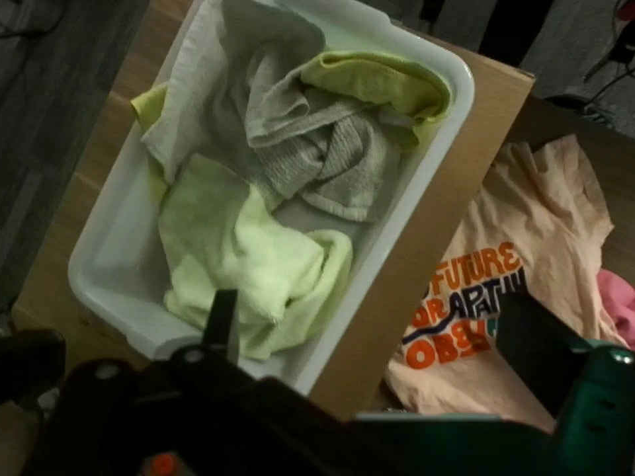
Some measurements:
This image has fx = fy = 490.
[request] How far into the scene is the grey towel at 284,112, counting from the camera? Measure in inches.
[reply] 17.7 in.
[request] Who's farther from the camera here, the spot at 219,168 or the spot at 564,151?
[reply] The spot at 564,151.
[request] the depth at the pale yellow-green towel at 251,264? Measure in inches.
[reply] 18.5 in.
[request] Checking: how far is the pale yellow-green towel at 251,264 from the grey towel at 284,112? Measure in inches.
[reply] 5.8 in.
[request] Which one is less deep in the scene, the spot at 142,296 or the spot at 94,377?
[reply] The spot at 94,377.
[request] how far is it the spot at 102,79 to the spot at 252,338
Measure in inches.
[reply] 60.1 in.
